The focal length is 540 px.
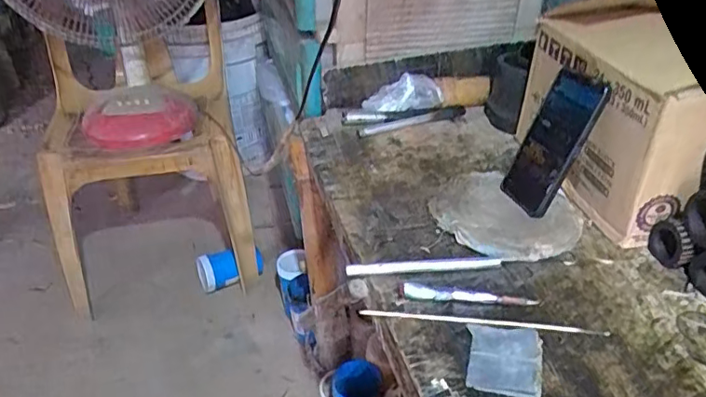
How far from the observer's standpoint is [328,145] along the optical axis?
2.635ft

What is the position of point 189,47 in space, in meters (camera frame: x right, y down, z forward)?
(-0.444, -0.411, 1.475)

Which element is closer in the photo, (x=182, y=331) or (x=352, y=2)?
(x=352, y=2)

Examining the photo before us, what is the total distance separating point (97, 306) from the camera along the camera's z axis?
4.133 ft

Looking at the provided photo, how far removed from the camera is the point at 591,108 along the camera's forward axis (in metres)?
0.590

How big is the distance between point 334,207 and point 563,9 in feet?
1.225

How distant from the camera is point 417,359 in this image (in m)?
0.477

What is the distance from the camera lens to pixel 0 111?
80.45 inches

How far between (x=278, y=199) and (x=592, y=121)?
1.192 metres

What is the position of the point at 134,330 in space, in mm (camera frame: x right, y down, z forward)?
(-477, 288, 1188)

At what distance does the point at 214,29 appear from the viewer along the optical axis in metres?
1.399

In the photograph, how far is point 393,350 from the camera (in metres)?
0.504

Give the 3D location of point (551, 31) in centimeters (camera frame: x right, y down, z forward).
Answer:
(24.8, -20.9, 67.9)

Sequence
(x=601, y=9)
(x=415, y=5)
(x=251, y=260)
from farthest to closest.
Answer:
(x=251, y=260) > (x=415, y=5) > (x=601, y=9)

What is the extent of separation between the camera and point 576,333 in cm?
49.9

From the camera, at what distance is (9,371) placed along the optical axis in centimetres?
111.9

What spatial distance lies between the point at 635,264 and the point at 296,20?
2.115ft

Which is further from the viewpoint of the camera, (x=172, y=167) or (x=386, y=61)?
(x=172, y=167)

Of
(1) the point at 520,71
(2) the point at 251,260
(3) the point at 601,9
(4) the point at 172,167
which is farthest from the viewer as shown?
(2) the point at 251,260

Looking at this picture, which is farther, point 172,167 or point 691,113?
point 172,167

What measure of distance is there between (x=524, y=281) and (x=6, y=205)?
1595mm

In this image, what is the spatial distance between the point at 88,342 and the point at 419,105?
87.0 cm

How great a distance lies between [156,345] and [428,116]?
29.82 inches
